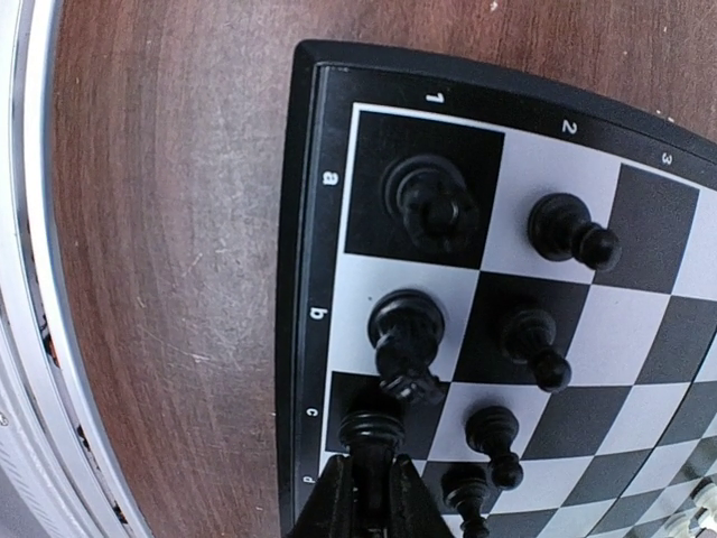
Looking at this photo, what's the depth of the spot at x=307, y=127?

7 cm

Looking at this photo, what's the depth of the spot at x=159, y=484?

14 cm

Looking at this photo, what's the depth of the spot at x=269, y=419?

12 cm

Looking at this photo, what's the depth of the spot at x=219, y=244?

10 cm

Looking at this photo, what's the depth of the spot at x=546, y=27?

8 cm

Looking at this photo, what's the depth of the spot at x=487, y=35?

8 cm

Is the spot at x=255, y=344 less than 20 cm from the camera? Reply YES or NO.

YES

